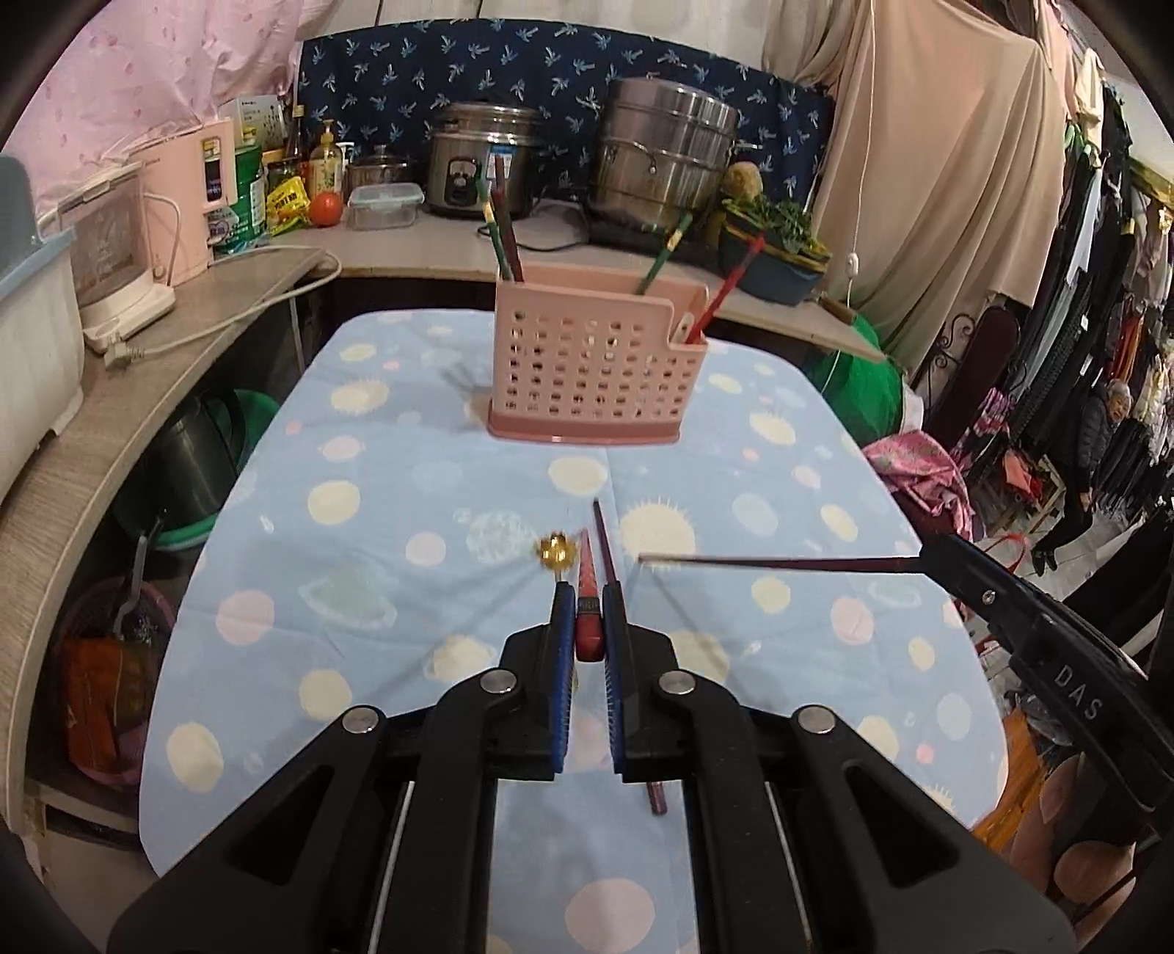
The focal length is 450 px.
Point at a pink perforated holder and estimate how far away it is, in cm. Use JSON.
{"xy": [588, 365], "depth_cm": 36.1}
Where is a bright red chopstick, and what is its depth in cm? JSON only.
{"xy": [756, 246], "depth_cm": 36.3}
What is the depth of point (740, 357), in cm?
62.8
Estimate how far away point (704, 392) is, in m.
0.523
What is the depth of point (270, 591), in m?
0.247
